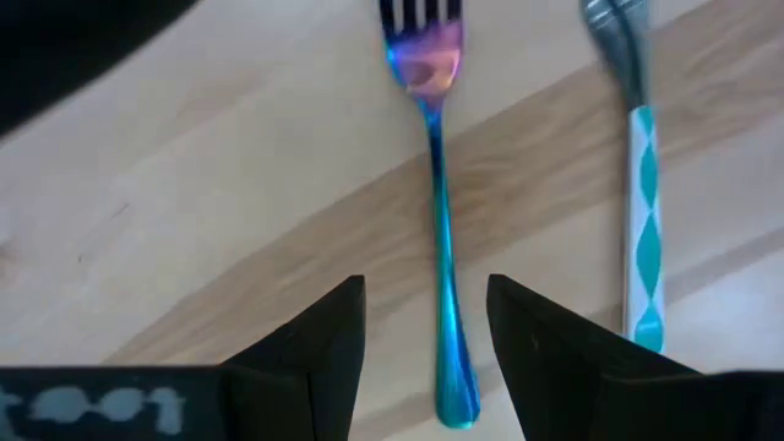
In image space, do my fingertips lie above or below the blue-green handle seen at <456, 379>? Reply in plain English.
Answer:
In the picture, the fingertips are above the blue-green handle seen at <456, 379>.
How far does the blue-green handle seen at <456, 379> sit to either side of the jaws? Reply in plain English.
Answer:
Approximately 1.6 cm to the right.
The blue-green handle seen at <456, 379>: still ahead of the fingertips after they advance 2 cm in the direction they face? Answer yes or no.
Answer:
Yes
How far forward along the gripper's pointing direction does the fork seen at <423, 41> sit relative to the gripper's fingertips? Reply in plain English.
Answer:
4.0 cm.
